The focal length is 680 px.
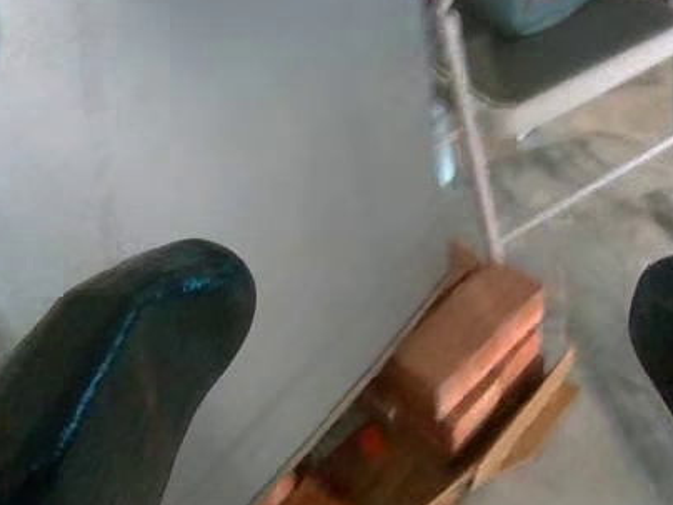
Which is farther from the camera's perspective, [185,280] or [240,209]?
[240,209]

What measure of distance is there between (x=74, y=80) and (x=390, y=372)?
21.29 inches

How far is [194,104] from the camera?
0.45m

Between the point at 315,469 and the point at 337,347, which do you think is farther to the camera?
the point at 315,469

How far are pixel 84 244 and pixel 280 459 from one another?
34.3 cm

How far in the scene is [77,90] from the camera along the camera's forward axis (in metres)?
0.39

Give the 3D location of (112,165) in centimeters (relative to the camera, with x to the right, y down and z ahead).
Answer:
(-13.4, -5.2, 42.1)

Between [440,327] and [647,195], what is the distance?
607 mm

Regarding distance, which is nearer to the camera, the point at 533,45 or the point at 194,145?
the point at 194,145

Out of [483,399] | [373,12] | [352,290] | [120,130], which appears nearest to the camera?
[120,130]

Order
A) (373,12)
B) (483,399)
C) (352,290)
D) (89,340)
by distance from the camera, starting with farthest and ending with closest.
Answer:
(483,399), (352,290), (373,12), (89,340)

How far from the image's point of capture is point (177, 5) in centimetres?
41.8

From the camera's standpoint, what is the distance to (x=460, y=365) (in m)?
0.79

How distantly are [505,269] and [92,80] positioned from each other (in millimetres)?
606

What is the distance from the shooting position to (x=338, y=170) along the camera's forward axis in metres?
0.59

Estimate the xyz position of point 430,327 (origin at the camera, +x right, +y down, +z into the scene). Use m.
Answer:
(0.115, 0.091, 0.826)

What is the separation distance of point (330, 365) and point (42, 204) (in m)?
0.37

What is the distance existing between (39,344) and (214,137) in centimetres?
41.2

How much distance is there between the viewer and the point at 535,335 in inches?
34.38

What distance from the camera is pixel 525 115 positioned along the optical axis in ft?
2.68

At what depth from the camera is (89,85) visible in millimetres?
393

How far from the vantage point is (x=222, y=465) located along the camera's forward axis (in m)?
0.60

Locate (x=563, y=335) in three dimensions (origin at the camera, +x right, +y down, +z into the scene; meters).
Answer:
(0.343, 0.126, 1.006)
